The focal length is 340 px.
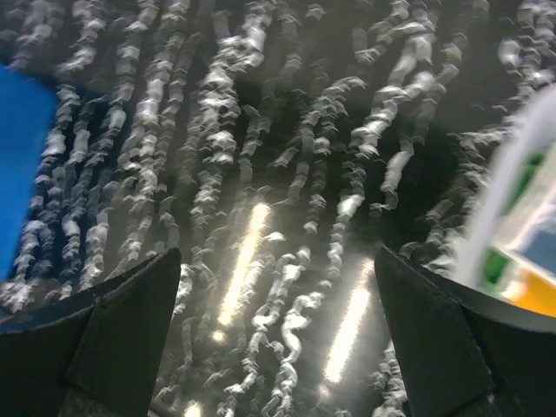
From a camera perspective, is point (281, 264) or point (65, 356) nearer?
point (65, 356)

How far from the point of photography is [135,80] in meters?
0.501

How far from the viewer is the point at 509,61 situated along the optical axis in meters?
0.355

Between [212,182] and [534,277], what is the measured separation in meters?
0.368

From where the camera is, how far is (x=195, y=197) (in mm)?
468

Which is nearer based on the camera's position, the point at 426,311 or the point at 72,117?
the point at 426,311

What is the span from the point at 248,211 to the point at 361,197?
146 mm

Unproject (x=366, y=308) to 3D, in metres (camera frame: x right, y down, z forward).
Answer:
(0.099, 0.113, 0.399)

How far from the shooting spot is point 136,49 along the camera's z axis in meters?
0.500

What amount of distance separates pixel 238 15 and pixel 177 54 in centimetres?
10.2

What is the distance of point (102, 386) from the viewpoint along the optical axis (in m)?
0.084

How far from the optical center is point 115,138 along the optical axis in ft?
1.674

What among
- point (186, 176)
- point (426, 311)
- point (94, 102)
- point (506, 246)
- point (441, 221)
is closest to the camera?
point (426, 311)

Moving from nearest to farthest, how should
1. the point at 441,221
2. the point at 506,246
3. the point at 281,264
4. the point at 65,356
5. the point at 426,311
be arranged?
the point at 65,356
the point at 426,311
the point at 506,246
the point at 441,221
the point at 281,264

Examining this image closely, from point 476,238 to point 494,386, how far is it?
268 millimetres

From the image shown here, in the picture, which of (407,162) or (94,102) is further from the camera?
(94,102)

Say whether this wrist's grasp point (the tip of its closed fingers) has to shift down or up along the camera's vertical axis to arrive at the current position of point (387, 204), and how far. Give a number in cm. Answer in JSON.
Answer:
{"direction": "up", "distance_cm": 2.8}

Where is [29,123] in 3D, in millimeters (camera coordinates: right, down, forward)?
(-387, -136, 516)

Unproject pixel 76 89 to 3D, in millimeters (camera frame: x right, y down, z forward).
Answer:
(-327, -196, 535)

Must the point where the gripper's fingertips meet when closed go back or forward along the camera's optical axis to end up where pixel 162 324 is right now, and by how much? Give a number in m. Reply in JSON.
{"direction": "back", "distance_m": 0.022}

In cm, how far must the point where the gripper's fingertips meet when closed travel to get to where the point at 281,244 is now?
28.2

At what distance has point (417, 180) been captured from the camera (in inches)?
15.04

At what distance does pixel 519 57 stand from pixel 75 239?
638mm

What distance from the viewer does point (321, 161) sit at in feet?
1.364

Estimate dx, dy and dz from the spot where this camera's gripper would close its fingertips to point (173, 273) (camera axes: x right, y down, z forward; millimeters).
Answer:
(-43, 6, -9)

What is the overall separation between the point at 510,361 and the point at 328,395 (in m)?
0.401

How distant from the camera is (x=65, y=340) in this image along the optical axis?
0.070 meters
